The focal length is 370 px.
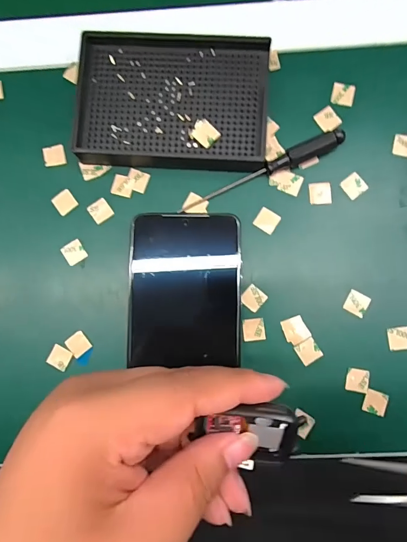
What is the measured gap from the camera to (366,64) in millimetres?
276

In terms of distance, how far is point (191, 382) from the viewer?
141 mm

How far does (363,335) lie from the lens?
0.263m

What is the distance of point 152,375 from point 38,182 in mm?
212

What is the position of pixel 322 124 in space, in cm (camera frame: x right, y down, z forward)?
(8.8, -10.9, 27.4)

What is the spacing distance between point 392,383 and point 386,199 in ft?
0.435

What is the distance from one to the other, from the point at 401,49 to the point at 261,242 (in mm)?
181

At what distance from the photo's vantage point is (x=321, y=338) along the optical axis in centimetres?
26.3

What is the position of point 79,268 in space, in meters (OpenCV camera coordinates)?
(-0.093, -0.002, 0.276)

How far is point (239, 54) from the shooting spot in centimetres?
26.7

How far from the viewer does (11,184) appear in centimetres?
28.8

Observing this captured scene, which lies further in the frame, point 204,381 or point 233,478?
point 233,478

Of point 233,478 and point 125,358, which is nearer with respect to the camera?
point 233,478

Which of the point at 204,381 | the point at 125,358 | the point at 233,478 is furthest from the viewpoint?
the point at 125,358

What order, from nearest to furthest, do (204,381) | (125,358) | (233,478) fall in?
(204,381)
(233,478)
(125,358)

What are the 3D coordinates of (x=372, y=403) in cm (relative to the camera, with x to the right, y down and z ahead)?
(11.9, 9.3, 25.8)

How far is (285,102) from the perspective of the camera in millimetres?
276

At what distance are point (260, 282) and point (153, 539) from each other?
0.174 meters

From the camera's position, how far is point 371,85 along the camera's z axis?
0.899ft

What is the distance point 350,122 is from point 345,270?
0.364ft

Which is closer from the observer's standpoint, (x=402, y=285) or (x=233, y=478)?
(x=233, y=478)

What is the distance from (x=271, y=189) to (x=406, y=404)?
0.180 m

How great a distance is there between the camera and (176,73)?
26.8 cm
